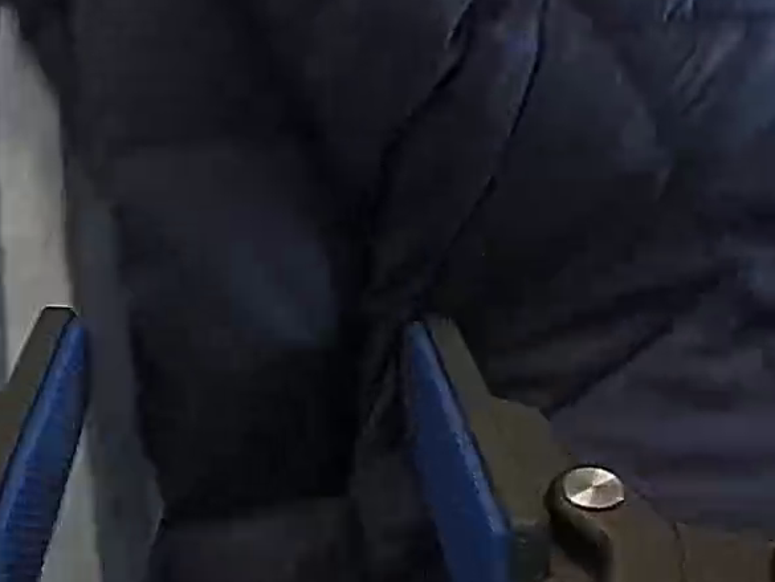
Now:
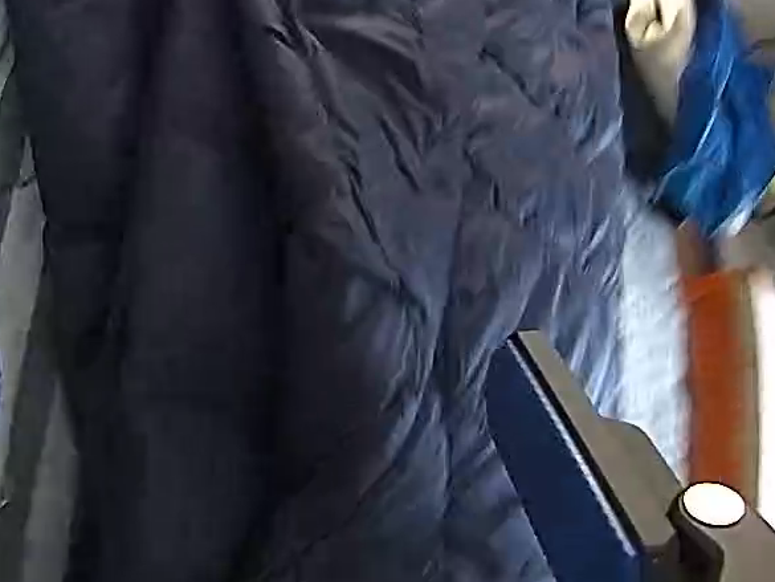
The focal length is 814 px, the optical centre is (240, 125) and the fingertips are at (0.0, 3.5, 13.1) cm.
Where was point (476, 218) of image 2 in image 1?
out of view
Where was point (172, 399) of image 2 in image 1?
[161, 142]
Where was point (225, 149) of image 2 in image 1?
out of view
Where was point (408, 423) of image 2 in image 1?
[525, 62]
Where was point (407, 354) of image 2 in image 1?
out of view
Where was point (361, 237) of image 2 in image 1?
out of view
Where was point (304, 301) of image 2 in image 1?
out of view
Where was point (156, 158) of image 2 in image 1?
out of view
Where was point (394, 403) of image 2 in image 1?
[472, 44]
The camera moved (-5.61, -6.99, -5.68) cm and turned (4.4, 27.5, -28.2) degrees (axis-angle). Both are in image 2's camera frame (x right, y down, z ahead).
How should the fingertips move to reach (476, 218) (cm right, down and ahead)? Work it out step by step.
Match in image 1: out of view, so can't triangulate
Depth by eye ≈ 23.0 cm
Right of the camera ≈ 6.9 cm
Down from the camera ≈ 2.7 cm
Offset = (right, down, depth) - fingertips = (6.9, 2.7, 23.0) - (0.0, 3.5, 13.1) = (6.9, -0.8, 9.9) cm
Between the fingers? no
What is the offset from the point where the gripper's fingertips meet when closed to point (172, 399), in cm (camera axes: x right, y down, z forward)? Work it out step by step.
Match in image 1: (161, 142)
Lens distortion: small
Corrected for the turn = (161, 142) rotated by (-4.4, -27.5, 28.2) degrees = (-287, 57)
Disparity in x = -287 - 172 = -459 px
Pixels from centre = -287 - 240 = -527 px
Depth = (focal length * move right - pixels from centre * move ahead) / disparity = (814 * (-5.61) - (-527) * (-5.68)) / (-459) = (-4566.54 - 2993.36) / (-459) = -7559.9 / (-459) = 16.5 cm
Right of the camera ≈ -1.4 cm
Down from the camera ≈ 5.8 cm
Offset = (right, down, depth) - fingertips = (-1.4, 5.8, 16.5) - (0.0, 3.5, 13.1) = (-1.4, 2.3, 3.4) cm
Between the fingers? no
